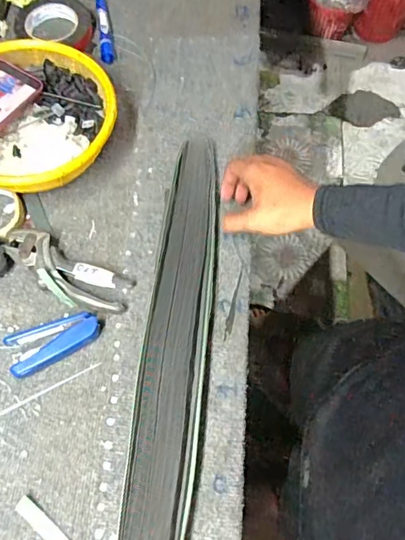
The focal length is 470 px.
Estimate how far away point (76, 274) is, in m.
0.584
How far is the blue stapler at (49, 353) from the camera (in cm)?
56.6
